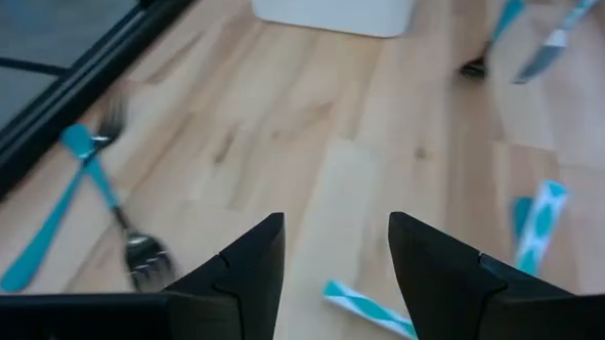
Do you need to move left to be aligned with the teal-and-white handle at pixel column 568, row 23? Return a boolean.
false
how much do we shift the wrist sideways to center the fingers on the white bin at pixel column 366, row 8
Tell me briefly.
Looks like 5.0cm to the right.
For a straight-on approach to the fork at pixel column 23, row 269, what lateral and vertical repositioning does the gripper need first? Tell me briefly.
19.7cm to the left and 7.9cm down.
how far do the fingers have to go forward to get to the fork at pixel column 23, row 269
Tell me briefly.
The fork at pixel column 23, row 269: 8.3cm.
Along the approach vector, what's the offset from the TCP to the teal-and-white handle at pixel column 568, row 23? Tell me briefly.
That'd be 30.2cm.
